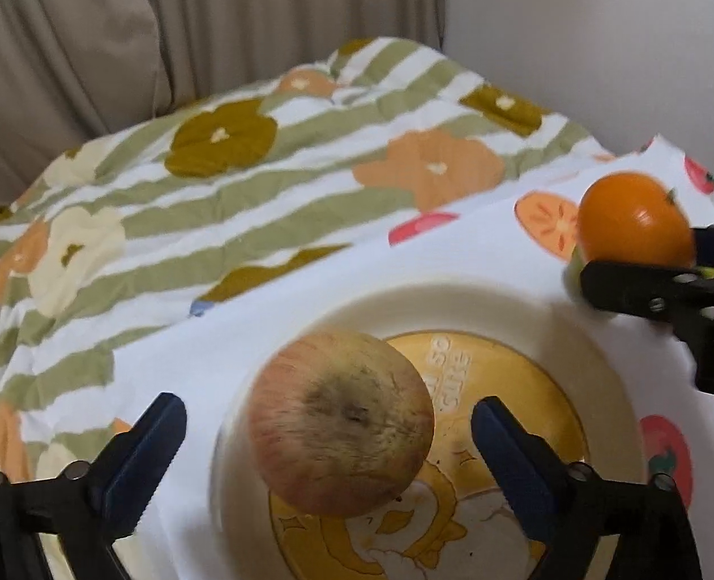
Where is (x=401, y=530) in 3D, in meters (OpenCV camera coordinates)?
(0.022, 0.107, 0.128)

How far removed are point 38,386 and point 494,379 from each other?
628mm

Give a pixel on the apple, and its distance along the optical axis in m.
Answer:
(341, 425), 0.105 m

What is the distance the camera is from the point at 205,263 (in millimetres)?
507

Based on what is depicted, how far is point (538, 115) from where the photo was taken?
0.68 metres

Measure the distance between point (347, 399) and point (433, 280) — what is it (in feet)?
0.29

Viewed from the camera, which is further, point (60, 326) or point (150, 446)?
point (60, 326)

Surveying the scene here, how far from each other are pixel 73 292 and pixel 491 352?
2.071 feet

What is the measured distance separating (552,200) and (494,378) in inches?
7.55

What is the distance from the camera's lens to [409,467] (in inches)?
4.11

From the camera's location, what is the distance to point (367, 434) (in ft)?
0.34

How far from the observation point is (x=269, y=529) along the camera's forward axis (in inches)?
4.90

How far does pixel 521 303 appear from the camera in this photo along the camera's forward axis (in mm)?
168

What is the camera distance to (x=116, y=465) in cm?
6.2

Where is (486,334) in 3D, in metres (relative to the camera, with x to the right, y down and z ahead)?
(0.072, 0.024, 0.182)

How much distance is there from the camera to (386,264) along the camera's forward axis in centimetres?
23.8

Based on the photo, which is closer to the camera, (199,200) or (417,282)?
(417,282)

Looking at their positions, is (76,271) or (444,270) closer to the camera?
(444,270)
